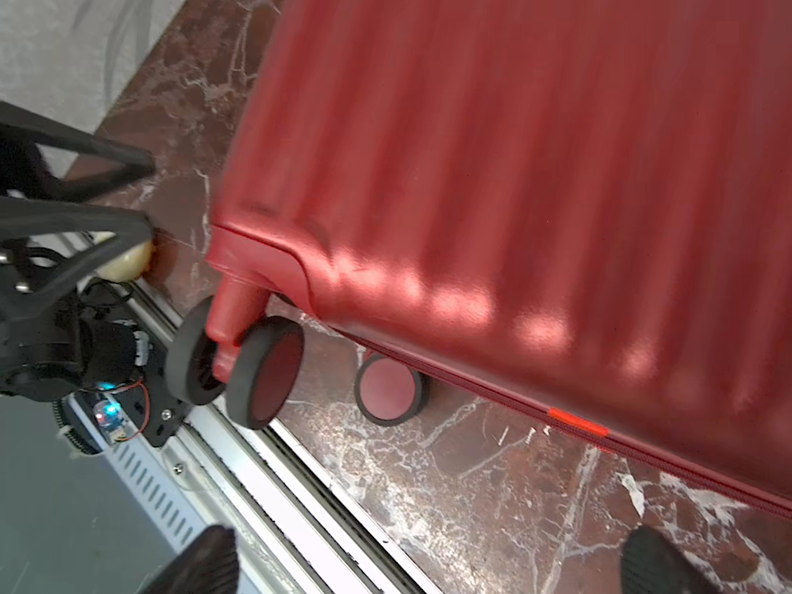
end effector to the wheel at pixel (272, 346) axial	13 cm
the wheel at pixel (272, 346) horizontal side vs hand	left
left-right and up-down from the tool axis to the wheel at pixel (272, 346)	8 cm left / 5 cm down
